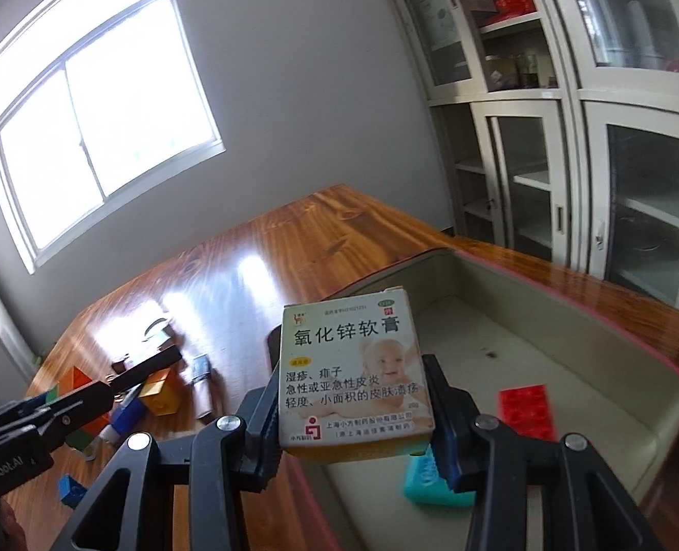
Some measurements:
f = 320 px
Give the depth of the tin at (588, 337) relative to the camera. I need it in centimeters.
15.1 centimeters.

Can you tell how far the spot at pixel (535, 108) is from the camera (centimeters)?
75.5 centimeters.

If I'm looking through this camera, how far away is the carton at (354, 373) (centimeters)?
9.0 centimeters.

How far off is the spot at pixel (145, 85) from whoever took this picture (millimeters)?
1075 millimeters.

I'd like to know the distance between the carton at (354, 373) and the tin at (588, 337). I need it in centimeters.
16.5 centimeters.

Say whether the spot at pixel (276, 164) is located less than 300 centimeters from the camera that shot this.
Yes.

